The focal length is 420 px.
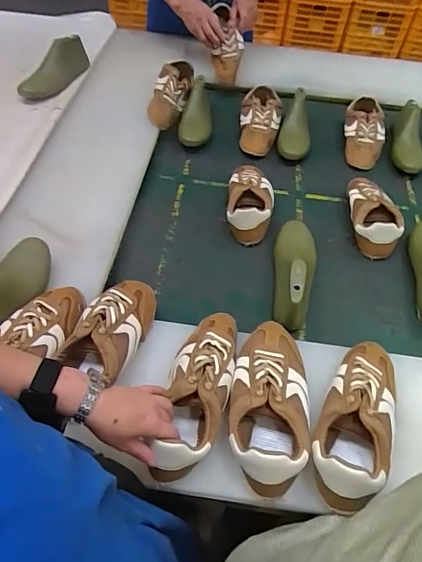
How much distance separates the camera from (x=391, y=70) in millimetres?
1236

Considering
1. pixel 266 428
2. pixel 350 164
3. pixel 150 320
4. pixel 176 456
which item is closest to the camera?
pixel 176 456

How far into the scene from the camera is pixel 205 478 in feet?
1.758

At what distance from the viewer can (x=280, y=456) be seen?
19.10 inches

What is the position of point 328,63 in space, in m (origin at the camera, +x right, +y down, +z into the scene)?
(0.342, -0.634, 1.213)

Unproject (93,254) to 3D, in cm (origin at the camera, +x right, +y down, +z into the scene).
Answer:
(-21.7, -4.9, 76.8)

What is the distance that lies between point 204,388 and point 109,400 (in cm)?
12.6

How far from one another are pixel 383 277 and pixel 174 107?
25.23 inches

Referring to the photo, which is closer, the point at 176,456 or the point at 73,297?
the point at 176,456

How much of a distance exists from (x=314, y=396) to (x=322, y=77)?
39.70 inches

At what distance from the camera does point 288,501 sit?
1.728 feet

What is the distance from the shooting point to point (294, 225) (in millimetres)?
849

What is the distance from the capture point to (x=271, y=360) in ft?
1.993

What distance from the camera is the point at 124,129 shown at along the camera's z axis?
100.3 cm

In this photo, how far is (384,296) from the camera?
0.818m

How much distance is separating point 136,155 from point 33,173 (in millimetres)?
236

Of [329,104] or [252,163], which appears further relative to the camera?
[329,104]

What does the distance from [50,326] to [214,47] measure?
0.919 meters

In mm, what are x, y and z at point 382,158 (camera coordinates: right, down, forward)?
(434, -310, 1052)

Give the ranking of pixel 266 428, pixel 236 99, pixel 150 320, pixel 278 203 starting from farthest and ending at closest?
pixel 236 99 > pixel 278 203 > pixel 150 320 > pixel 266 428

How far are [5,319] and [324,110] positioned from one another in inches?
39.08

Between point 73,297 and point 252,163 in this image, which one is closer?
point 73,297

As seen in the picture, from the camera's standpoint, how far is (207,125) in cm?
101.8
